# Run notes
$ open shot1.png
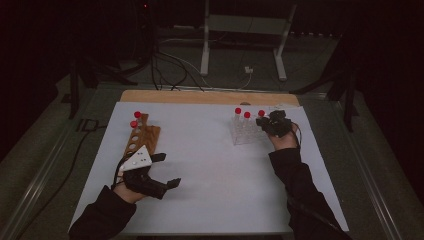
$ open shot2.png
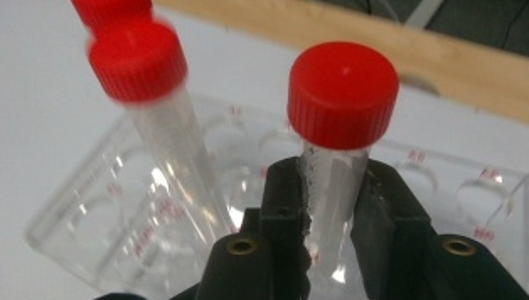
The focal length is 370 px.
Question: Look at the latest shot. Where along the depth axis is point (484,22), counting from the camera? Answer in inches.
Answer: Along the camera's viewing axis, point (484,22) is 50.8 inches out.

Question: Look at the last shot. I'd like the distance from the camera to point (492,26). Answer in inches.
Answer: The depth of point (492,26) is 50.1 inches.

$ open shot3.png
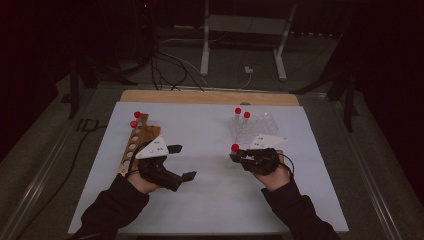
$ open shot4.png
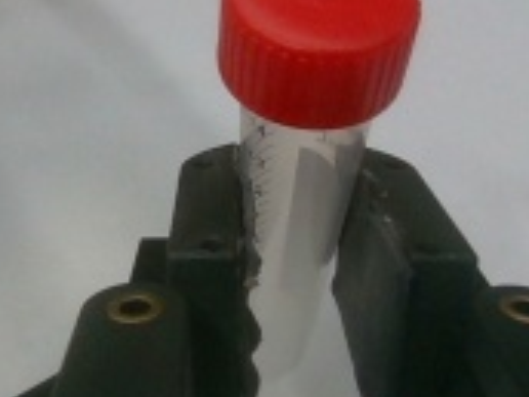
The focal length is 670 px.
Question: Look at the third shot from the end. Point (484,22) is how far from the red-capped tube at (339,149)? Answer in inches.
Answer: Measured point to point, the red-capped tube at (339,149) and point (484,22) are 60.4 inches apart.

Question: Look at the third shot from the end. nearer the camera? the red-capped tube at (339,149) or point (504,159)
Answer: In the comparison between the red-capped tube at (339,149) and point (504,159), the closer to the camera is the red-capped tube at (339,149).

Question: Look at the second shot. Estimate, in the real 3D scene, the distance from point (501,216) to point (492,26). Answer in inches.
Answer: In the real scene, point (501,216) and point (492,26) are separated by 54.2 inches, point to point.

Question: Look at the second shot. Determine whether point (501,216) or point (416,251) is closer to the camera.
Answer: Depth-wise, of point (501,216) and point (416,251), the nearer is point (416,251).

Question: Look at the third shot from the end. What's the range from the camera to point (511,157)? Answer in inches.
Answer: The distance between the lens and point (511,157) is 8.1 inches.

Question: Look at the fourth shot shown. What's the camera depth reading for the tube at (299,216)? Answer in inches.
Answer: The tube at (299,216) has a depth from the camera of 3.3 inches.

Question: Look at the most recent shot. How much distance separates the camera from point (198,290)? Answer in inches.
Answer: The camera is separated from point (198,290) by 3.0 inches.

